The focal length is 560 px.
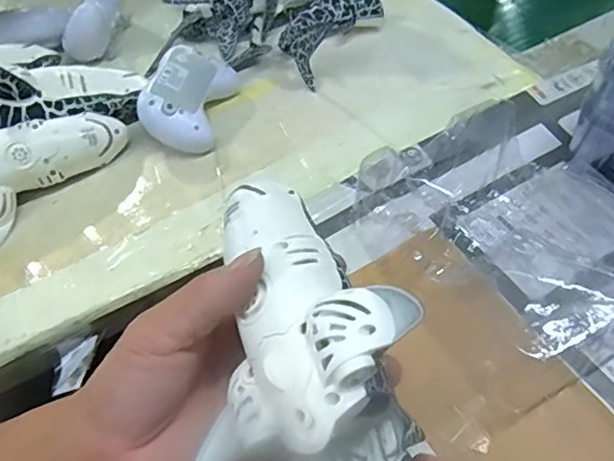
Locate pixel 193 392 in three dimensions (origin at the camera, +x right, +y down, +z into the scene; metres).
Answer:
(-0.058, 0.082, 0.284)

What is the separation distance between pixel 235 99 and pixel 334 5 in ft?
0.49

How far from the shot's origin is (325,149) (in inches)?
19.98

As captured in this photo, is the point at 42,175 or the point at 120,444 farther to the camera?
the point at 42,175

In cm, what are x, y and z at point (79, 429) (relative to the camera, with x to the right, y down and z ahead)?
(-10.7, 9.4, 26.4)

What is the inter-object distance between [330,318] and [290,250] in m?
0.05

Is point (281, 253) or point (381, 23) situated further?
point (381, 23)

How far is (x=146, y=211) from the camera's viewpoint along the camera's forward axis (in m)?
0.47

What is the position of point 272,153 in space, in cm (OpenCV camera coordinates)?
(-3.1, -7.0, 51.0)

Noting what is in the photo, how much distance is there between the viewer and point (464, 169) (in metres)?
0.48

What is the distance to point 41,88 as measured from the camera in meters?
0.50

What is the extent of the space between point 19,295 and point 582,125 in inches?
18.25

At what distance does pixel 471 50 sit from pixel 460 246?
0.823 ft

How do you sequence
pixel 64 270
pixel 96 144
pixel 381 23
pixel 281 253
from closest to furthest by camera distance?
pixel 281 253 < pixel 64 270 < pixel 96 144 < pixel 381 23

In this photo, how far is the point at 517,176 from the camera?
475 mm

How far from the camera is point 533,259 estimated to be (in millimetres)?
423

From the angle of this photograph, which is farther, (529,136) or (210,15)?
(210,15)

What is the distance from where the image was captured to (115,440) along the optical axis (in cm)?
26.0

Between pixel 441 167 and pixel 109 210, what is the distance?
28.5 cm

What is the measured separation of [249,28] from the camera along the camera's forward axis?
60.9 centimetres

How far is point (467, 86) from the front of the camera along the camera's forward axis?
0.54 m

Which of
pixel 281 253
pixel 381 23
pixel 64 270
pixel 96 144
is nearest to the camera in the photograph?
pixel 281 253

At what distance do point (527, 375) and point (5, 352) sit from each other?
36.2 centimetres
